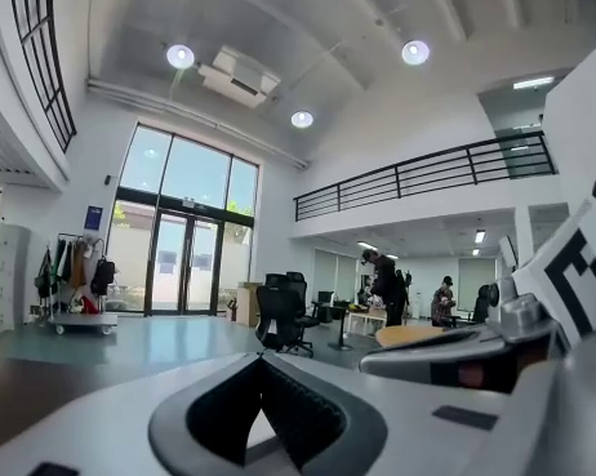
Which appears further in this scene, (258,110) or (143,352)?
(258,110)

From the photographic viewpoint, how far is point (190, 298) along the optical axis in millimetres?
4079

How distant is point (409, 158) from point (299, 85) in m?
3.29

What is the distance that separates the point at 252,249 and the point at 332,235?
2.44 m

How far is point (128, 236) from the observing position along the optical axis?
10.351 feet

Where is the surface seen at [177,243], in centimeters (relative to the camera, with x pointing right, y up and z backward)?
(-281.1, -7.9, -399.6)

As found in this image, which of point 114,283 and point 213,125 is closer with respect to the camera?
point 114,283

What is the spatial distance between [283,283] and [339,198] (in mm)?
3788

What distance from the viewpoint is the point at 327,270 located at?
7355 mm

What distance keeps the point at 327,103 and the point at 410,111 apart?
2.30 meters

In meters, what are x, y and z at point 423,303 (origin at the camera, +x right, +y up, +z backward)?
(5.024, -2.443, -6.959)

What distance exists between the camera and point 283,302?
208.5cm

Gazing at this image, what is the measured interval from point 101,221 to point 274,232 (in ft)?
14.30

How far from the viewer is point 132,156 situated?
3262 mm

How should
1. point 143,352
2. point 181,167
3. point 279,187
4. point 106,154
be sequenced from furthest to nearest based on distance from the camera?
1. point 279,187
2. point 181,167
3. point 106,154
4. point 143,352

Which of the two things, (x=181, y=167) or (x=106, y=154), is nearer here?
(x=106, y=154)

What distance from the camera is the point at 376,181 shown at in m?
4.67

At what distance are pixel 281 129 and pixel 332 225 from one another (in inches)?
143.81

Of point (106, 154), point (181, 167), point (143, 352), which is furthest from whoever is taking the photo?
point (181, 167)

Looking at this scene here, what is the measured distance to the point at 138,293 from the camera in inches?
125.71

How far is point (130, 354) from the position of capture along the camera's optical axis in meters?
1.62

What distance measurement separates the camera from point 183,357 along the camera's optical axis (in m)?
1.94

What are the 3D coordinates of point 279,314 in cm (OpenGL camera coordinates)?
(-19.2, -84.9, -205.5)
